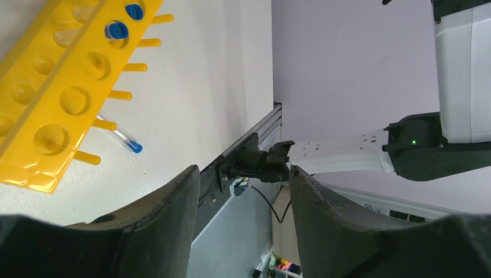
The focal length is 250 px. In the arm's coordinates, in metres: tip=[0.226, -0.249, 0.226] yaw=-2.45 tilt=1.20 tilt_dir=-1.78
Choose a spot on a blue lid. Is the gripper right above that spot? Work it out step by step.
Blue lid: pixel (118, 29)
Going straight down, the gripper lands at: (48, 132)
Gap right in the picture ≈ 0.026 m
Gap up in the picture ≈ 0.091 m
Picture right, in the arm's axes = (cos(yaw), sin(yaw)) = (cos(-2.45), sin(-2.45)) = (-0.770, -0.638)
Picture up, in the arm's axes = (-sin(yaw), cos(yaw)) = (0.638, -0.770)
Move = gap right × picture right + gap up × picture up = 0.026 × (-0.770, -0.638) + 0.091 × (0.638, -0.770) = (0.038, -0.087) m
New position = tip + move = (0.226, -0.249) + (0.038, -0.087) = (0.264, -0.336) m
Length of the move = √(0.038² + (-0.087)²) = 0.095 m
Lined up (within 0.02 m)? 0.095 ≥ 0.02, so no
